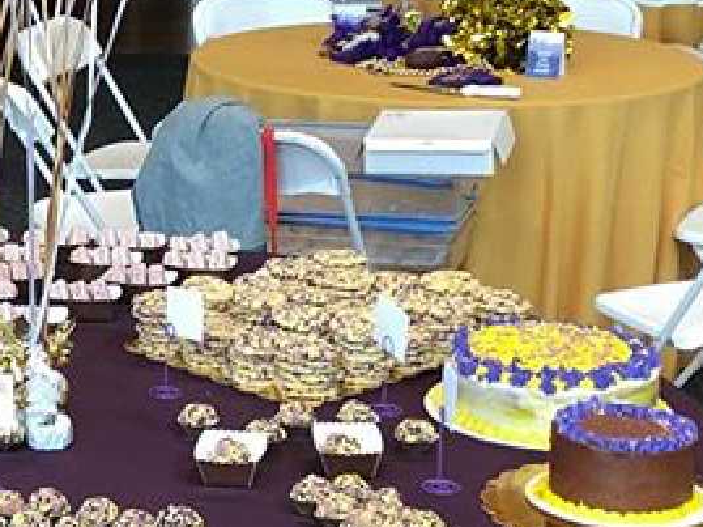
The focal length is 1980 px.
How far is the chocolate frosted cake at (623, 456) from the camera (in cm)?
207.6
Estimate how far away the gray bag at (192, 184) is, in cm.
353.5
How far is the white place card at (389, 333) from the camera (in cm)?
239.1
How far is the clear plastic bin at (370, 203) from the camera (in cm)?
376.8
